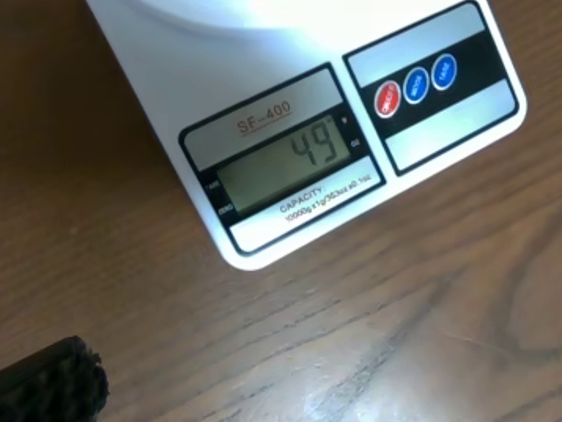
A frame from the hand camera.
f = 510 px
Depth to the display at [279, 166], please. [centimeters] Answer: 20.4 cm.
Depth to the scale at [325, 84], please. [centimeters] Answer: 20.7 cm.
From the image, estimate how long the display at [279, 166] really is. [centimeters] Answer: 5.0 cm.
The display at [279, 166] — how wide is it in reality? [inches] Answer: 0.8 in.
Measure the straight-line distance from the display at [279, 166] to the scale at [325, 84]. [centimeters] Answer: 3.8 cm.
